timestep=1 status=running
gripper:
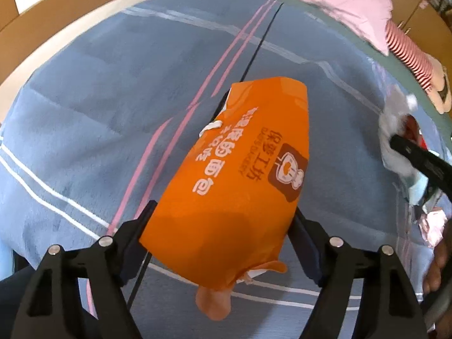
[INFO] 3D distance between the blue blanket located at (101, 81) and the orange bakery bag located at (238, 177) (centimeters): 19
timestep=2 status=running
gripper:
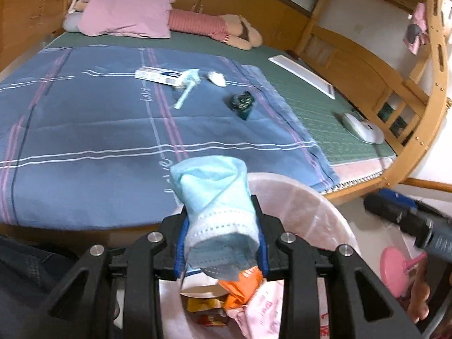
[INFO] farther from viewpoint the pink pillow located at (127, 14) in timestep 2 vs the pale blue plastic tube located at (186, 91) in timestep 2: pink pillow
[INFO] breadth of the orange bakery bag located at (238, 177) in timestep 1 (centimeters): 6
